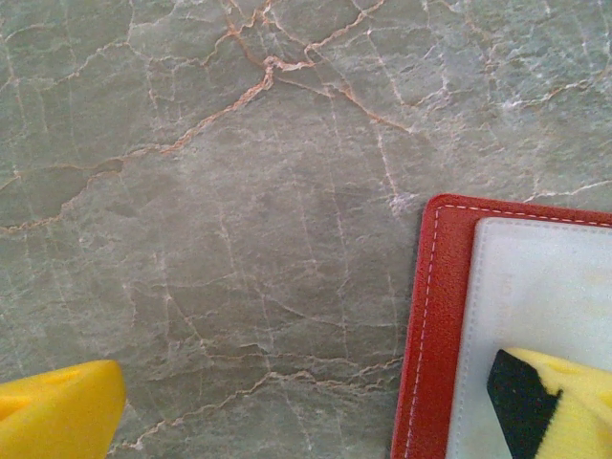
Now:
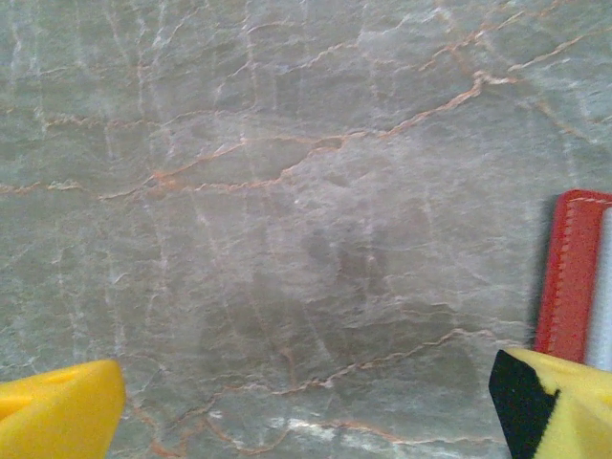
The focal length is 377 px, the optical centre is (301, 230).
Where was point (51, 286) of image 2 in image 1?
out of view
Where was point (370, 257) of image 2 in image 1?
[167, 297]
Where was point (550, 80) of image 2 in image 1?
[353, 59]
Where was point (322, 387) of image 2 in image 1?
[133, 450]
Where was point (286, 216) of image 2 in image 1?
[72, 258]
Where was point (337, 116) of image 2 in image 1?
[114, 132]
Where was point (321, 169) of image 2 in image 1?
[103, 199]
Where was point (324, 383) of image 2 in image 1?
[135, 445]
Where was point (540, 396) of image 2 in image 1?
on the gripper
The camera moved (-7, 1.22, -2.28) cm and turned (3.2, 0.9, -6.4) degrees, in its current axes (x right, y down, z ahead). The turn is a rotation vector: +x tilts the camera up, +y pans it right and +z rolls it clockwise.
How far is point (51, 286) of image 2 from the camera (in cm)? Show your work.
In image 1: out of view, so can't triangulate
Estimated depth ≈ 14.9 cm
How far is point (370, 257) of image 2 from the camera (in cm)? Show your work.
In image 1: (167, 297)
Lens distortion: small
Corrected for the turn = (167, 297) rotated by (-3.2, -0.9, 6.4) degrees = (151, 303)
Shift in x = 151 - 370 = -219 px
Pixels from centre = 151 - 301 = -150 px
Depth = (focal length · move right - pixels from centre · move ahead) / shift = (377 · (-7) - (-150) · (-2.28)) / (-219) = (-2639 - 342) / (-219) = -2981 / (-219) = 13.6 cm
